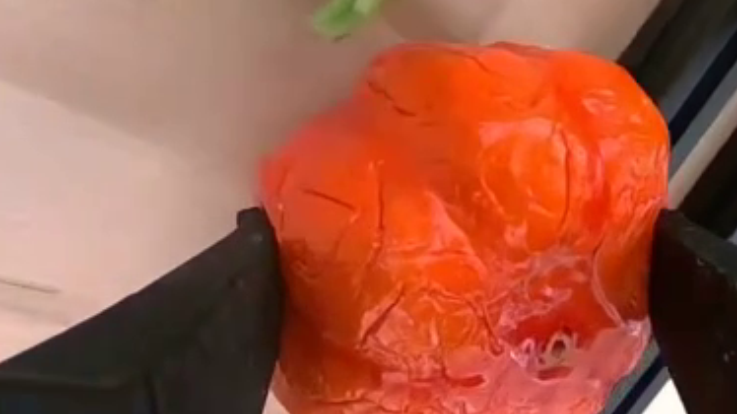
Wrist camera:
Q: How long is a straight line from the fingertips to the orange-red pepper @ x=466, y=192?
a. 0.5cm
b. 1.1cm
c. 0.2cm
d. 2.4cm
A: d
